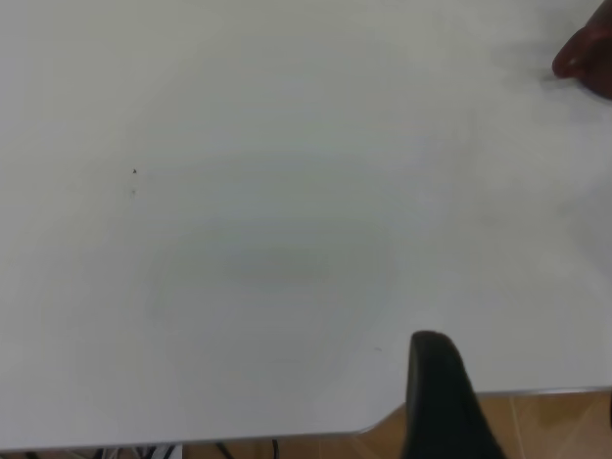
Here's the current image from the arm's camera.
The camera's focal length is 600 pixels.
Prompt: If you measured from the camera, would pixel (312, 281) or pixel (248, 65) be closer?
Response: pixel (312, 281)

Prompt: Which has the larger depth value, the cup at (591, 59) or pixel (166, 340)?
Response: the cup at (591, 59)

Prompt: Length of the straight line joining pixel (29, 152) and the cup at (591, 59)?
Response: about 522 millimeters

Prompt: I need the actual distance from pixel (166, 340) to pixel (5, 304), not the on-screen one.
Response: about 134 millimeters

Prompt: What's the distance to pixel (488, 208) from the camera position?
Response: about 534 millimeters

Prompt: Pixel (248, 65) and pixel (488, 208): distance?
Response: about 272 millimeters

